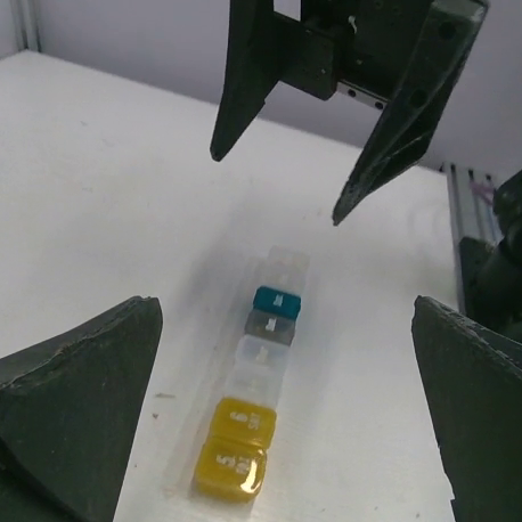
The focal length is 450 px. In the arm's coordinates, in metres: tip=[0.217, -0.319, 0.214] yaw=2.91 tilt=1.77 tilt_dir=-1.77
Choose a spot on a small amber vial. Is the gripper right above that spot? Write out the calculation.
Small amber vial: pixel (230, 467)
Spot straight below the gripper: below the picture
Error right in the picture ≈ -0.003 m
Error up in the picture ≈ 0.024 m
Picture right, in the arm's axes = (cos(yaw), sin(yaw)) = (cos(2.91), sin(2.91)) = (-0.973, 0.230)
Picture up, in the arm's axes = (-sin(yaw), cos(yaw)) = (-0.230, -0.973)
Move = error right × picture right + error up × picture up = -0.003 × (-0.973, 0.230) + 0.024 × (-0.230, -0.973) = (-0.003, -0.024) m
Goal = tip + move = (0.217, -0.319) + (-0.003, -0.024) = (0.214, -0.343) m
Distance to move = √((-0.003)² + (-0.024)²) = 0.024 m
Lined up (within 0.02 m)? 0.024 ≥ 0.02, so no
